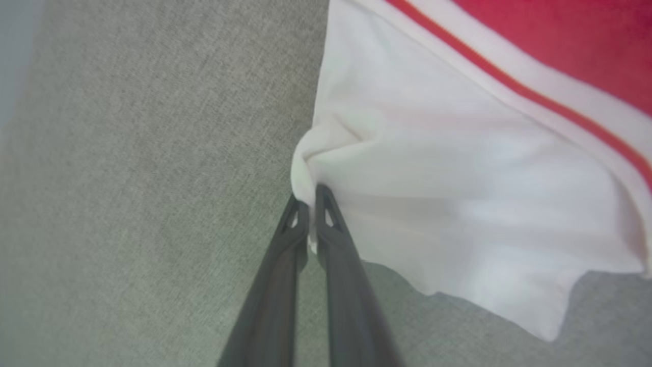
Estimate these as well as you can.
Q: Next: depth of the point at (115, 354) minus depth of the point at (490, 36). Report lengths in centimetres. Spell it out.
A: Seven centimetres
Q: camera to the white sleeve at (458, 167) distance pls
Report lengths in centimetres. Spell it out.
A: Nine centimetres
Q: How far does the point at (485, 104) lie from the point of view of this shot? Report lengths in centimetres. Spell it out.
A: Nine centimetres
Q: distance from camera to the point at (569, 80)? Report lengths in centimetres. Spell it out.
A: Eight centimetres
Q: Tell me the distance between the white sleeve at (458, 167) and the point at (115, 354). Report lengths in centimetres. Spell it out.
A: Twenty-four centimetres
